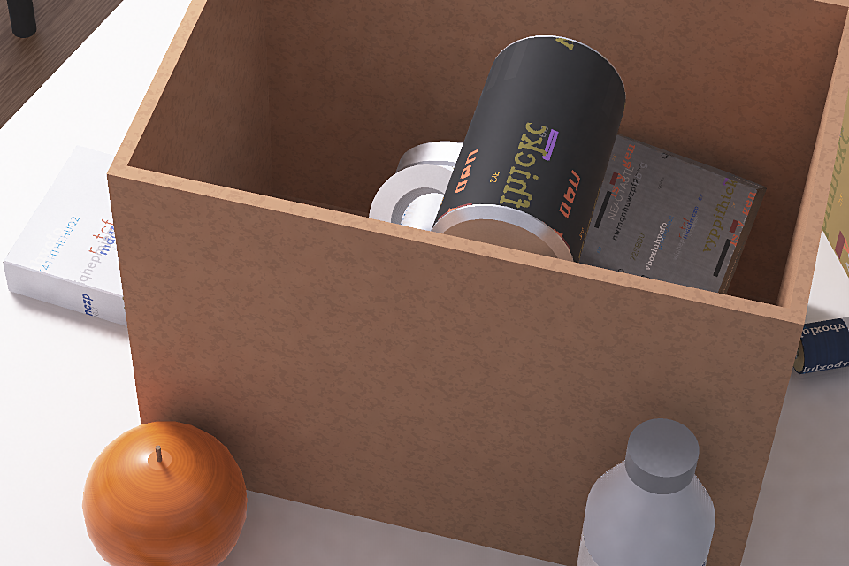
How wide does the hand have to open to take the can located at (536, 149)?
~65 mm
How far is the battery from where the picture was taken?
~1094 mm
